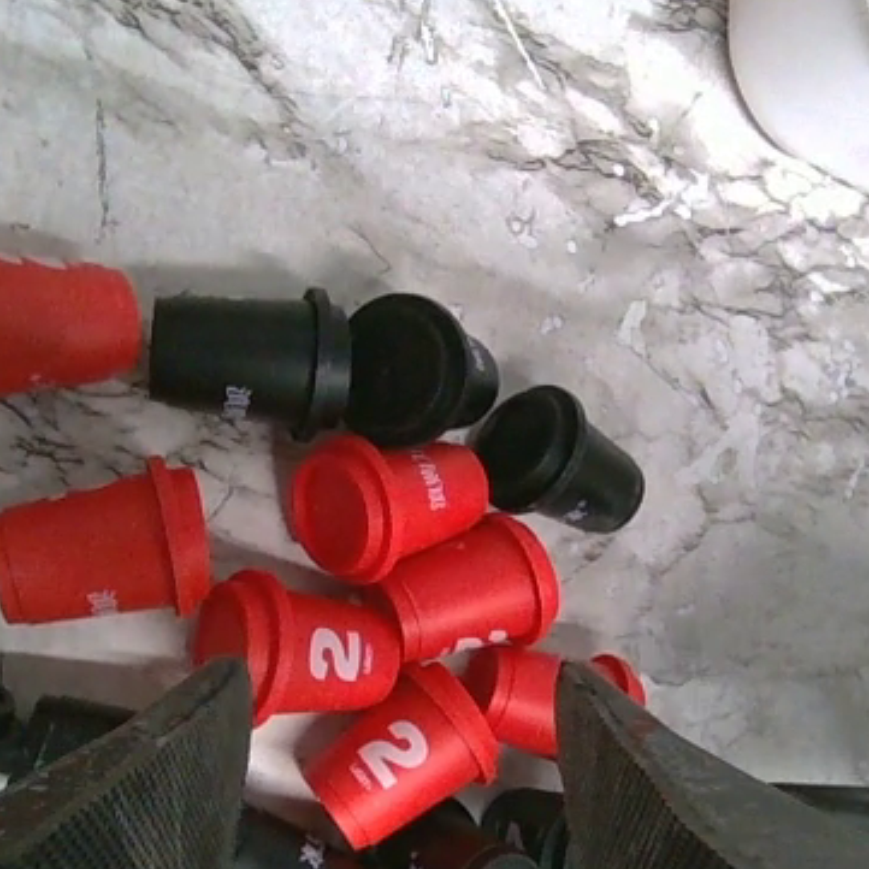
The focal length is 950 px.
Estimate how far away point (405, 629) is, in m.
0.229
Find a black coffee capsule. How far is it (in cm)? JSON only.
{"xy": [547, 463], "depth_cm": 24.2}
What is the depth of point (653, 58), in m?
0.307
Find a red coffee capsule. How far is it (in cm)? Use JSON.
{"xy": [323, 655], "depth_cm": 21.3}
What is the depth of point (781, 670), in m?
0.326
